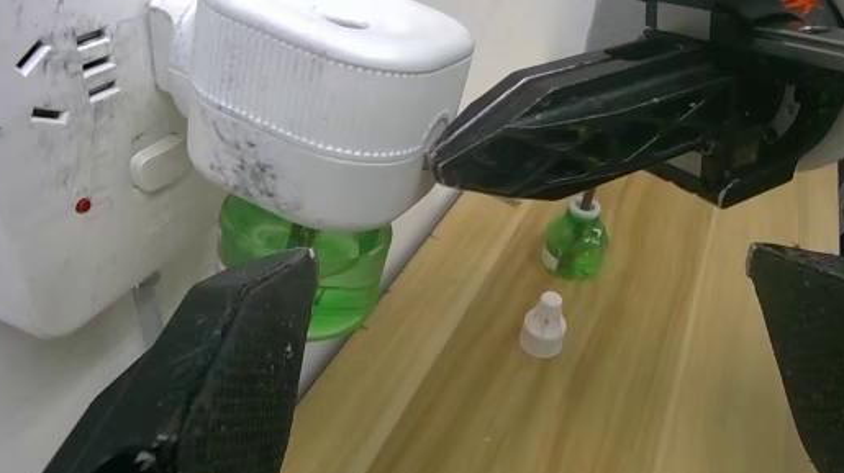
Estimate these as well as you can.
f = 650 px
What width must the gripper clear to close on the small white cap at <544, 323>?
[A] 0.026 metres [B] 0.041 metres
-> A
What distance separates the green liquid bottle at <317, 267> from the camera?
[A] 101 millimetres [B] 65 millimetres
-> A
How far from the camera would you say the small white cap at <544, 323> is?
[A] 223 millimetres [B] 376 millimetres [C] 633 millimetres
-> B
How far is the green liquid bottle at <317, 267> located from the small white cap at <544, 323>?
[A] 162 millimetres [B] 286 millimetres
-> B
